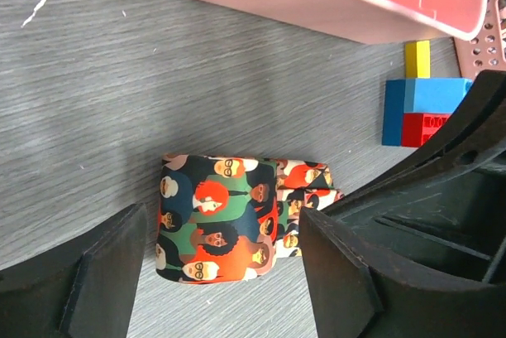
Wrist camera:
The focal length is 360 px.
Give the depth of the red block relative to the camera. Measure in cm. Answer: 32.2 centimeters from the camera.
So is the red block left of the fingers, or right of them? Answer: Should be right.
